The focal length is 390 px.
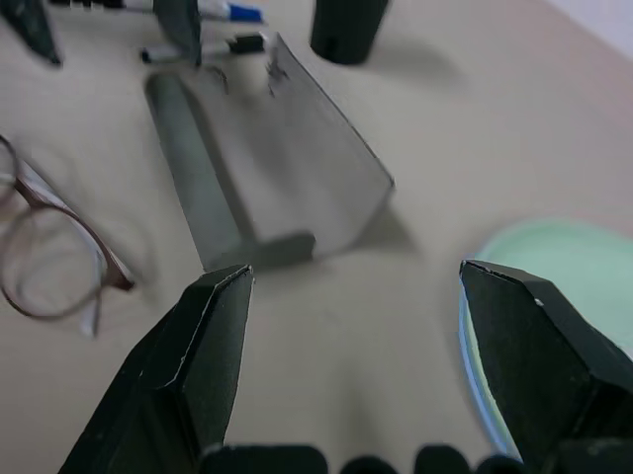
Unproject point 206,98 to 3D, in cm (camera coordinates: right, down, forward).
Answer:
(-7.2, -9.6, 26.7)

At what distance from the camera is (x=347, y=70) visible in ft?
1.086

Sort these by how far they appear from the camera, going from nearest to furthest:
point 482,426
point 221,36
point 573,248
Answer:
point 482,426, point 573,248, point 221,36

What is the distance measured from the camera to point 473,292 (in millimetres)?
98

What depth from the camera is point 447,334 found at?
201 mm

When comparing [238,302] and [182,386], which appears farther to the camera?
[238,302]

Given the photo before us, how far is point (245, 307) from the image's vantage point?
3.97 inches

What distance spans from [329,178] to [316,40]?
0.545ft

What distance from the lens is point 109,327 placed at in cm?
16.7

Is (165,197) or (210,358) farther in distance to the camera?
(165,197)

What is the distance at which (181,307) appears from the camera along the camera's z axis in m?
0.074

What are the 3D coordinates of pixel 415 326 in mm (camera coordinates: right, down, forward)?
(54, 46, 200)

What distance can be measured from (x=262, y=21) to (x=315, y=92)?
174mm

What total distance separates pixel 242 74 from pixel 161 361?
0.273 meters

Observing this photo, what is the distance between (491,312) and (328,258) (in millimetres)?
128

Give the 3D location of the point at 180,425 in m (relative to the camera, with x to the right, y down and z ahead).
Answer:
(-0.021, 0.030, 0.062)

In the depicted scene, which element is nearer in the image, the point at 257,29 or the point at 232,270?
the point at 232,270

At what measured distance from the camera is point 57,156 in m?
0.213

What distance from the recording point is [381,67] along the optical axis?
1.138 ft

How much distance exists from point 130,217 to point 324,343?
118 millimetres

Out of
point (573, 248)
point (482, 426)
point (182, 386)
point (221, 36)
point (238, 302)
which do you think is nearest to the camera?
point (182, 386)

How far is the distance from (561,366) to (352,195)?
159mm

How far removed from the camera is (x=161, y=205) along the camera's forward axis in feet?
0.688
